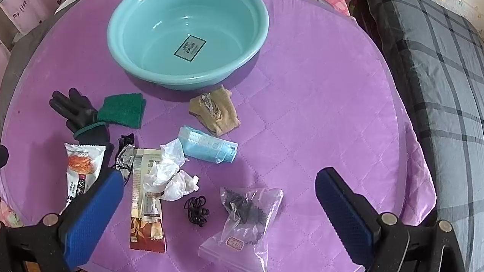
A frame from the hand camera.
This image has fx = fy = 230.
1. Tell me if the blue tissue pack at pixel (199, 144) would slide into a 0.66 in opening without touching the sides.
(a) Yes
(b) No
(b) No
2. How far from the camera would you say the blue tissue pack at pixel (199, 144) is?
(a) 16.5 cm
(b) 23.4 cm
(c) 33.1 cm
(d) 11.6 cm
(c) 33.1 cm
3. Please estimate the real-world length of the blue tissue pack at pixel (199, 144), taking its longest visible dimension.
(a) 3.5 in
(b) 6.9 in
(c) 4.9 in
(a) 3.5 in
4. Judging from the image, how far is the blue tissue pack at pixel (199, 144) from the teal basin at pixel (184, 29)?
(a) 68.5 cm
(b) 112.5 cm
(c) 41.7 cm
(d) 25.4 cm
(d) 25.4 cm
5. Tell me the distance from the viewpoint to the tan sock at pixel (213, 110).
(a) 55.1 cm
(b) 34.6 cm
(b) 34.6 cm
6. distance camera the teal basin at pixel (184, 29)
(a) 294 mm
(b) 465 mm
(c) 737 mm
(b) 465 mm
